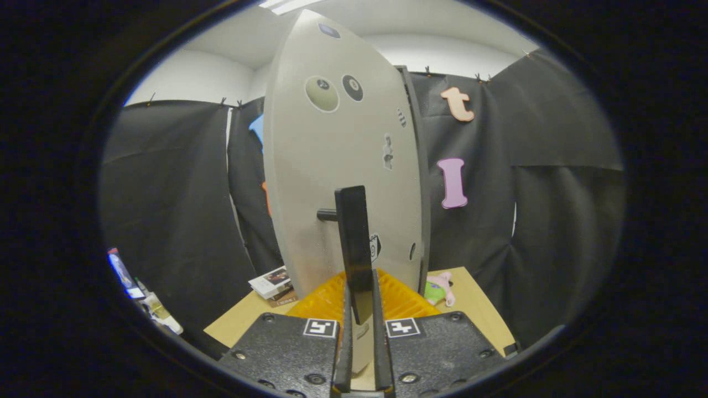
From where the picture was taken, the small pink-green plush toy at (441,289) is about 61.7 cm away.
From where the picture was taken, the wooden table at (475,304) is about 53.0 cm away.
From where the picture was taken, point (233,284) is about 89.6 cm away.
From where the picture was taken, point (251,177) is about 101.4 cm away.
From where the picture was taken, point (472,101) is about 84.2 cm away.
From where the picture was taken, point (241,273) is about 97.3 cm away.
